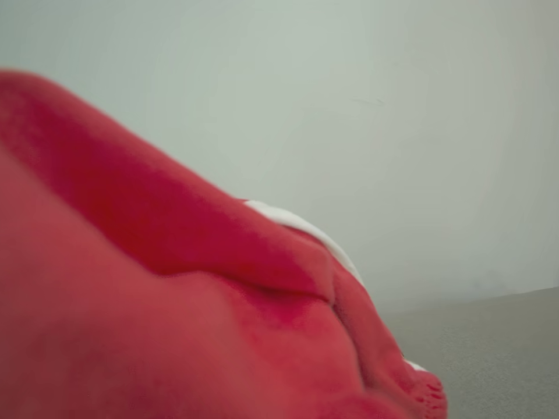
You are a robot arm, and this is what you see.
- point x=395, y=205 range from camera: 0.804 metres
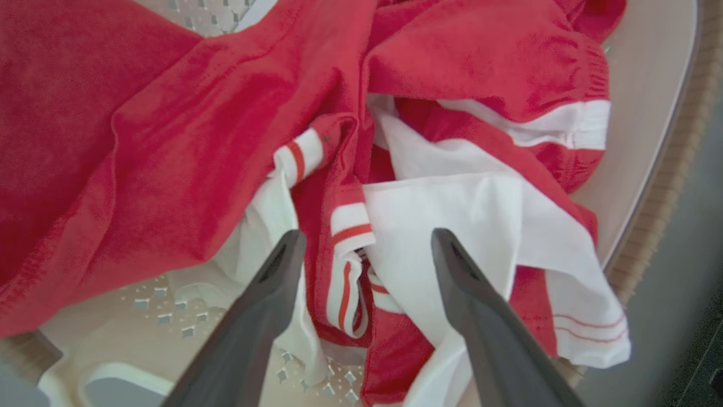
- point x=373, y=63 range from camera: 0.120 metres
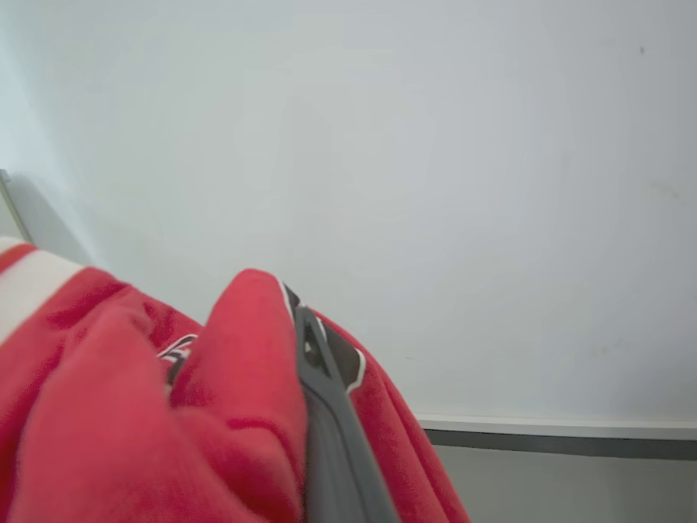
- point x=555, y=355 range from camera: 0.624 metres
